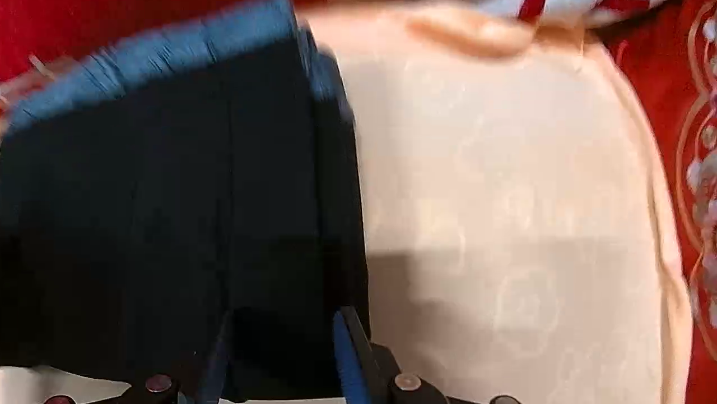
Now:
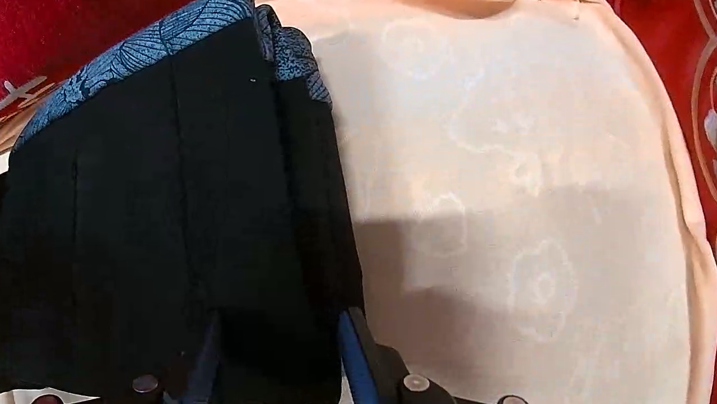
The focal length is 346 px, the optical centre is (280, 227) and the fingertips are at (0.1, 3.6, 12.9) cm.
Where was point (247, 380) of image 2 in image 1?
[261, 381]
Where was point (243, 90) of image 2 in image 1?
[283, 101]
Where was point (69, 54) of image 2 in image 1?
[101, 39]
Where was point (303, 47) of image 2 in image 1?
[334, 70]
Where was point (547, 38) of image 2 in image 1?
[551, 86]
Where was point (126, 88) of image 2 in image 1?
[167, 85]
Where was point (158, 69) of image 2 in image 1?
[201, 70]
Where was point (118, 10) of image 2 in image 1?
[159, 5]
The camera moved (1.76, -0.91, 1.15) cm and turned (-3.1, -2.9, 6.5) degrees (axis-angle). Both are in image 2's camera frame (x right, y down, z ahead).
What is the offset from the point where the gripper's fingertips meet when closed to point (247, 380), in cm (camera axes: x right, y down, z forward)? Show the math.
Match in image 1: (261, 381)
Lens distortion: small
Without the rotation = (261, 381) rotated by (3.1, 2.9, -6.5) degrees = (295, 359)
Shift in x = 295 − 247 = 48 px
Pixels from centre = 295 − 280 = 15 px
Depth = (focal length × move right − pixels from centre × move ahead) ÷ shift = (346 × 1.76 − 15 × 1.15) ÷ 48 = (608.96 − 17.25) ÷ 48 = 591.71 ÷ 48 = 12.3 cm
Right of the camera ≈ -1.2 cm
Down from the camera ≈ 5.8 cm
From the fingertips = (right, down, depth) − fingertips = (-1.2, 5.8, 12.3) − (0.1, 3.6, 12.9) = (-1.3, 2.2, -0.6) cm
Between the fingers? no
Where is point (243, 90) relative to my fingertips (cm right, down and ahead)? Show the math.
Match in image 1: (283, 101)
Lens distortion: small
Without the rotation = (283, 101) rotated by (3.1, 2.9, -6.5) degrees = (285, 79)
Shift in x = 285 − 243 = 42 px
Pixels from centre = 285 − 280 = 5 px
Depth = (focal length × move right − pixels from centre × move ahead) ÷ shift = (346 × 1.76 − 5 × 1.15) ÷ 42 = (608.96 − 5.75) ÷ 42 = 603.21 ÷ 42 = 14.4 cm
Right of the camera ≈ -1.6 cm
Down from the camera ≈ -6.1 cm
From the fingertips = (right, down, depth) − fingertips = (-1.6, -6.1, 14.4) − (0.1, 3.6, 12.9) = (-1.7, -9.7, 1.5) cm
Between the fingers? no
